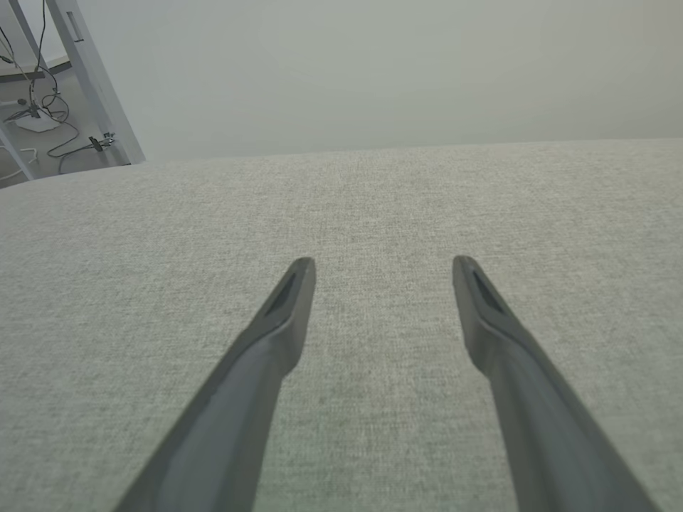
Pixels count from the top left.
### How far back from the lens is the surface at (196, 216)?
21.3cm

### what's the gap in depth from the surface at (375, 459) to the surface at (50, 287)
7.6cm

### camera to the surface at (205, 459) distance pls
5.8cm

